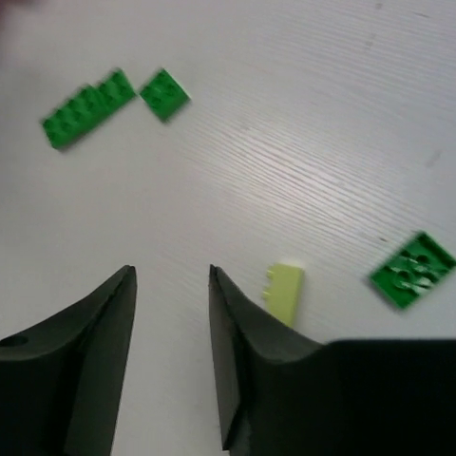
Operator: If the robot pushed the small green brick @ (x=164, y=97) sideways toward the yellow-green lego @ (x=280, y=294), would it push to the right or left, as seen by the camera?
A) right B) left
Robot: A) right
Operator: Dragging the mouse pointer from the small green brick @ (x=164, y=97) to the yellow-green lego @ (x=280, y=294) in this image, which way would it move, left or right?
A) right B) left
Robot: A) right
